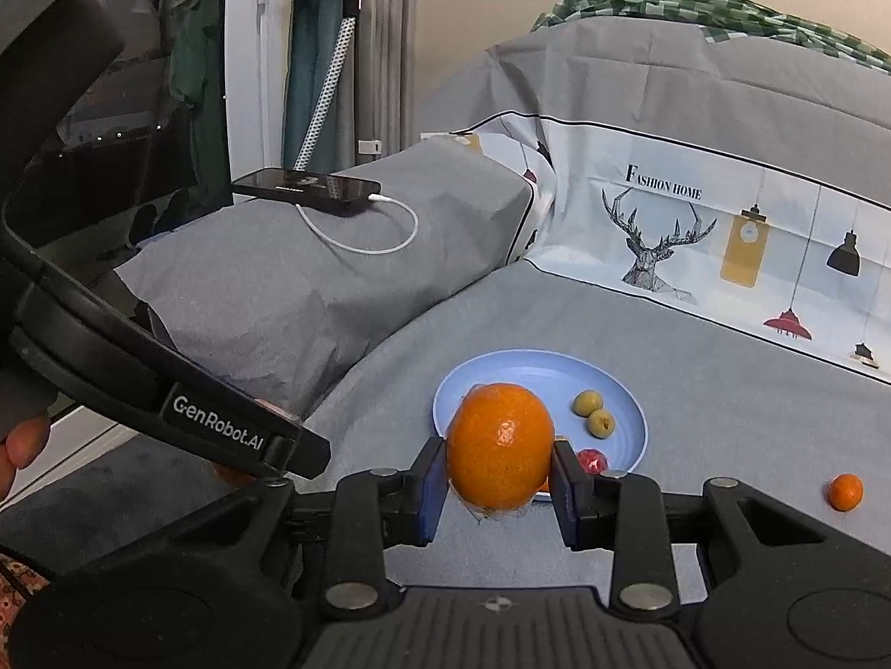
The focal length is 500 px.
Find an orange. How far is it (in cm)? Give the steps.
Position in the image: (499, 436)
Endpoints: (500, 383), (500, 510)
Span in the image = 510 - 383 = 127 px
Real span ≈ 3.5 cm
Distance = focal length × real span / span in the image = 500 × 3.5 / 127 = 13.8 cm
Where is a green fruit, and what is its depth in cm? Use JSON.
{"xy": [589, 400], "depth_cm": 47.7}
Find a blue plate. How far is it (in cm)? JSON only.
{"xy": [551, 376], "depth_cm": 52.4}
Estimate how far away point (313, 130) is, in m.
0.809
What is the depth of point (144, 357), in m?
0.091
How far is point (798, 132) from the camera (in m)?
0.627
